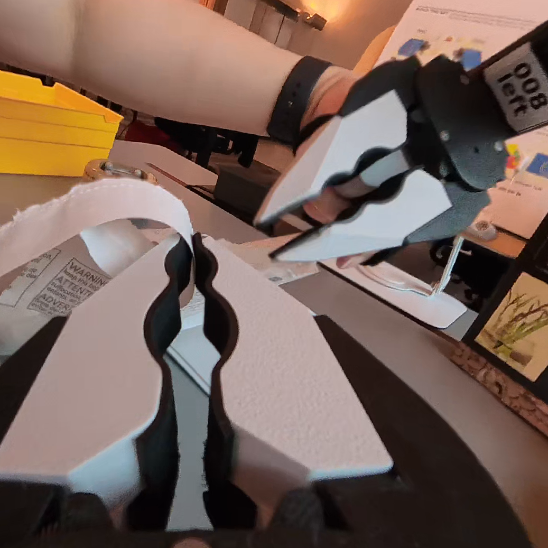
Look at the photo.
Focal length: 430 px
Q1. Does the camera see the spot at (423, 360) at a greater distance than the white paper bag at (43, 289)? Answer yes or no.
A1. Yes

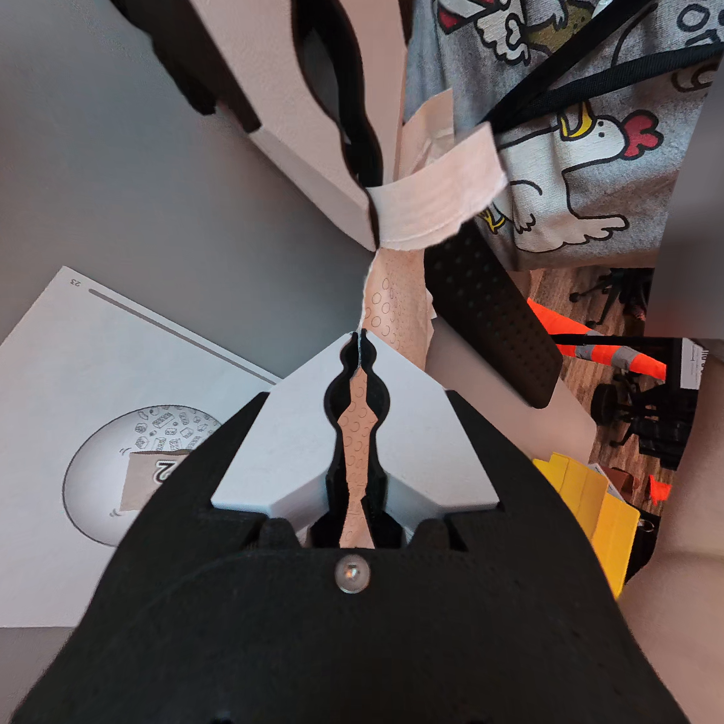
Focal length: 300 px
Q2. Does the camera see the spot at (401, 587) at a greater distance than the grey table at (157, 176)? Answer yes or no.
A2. No

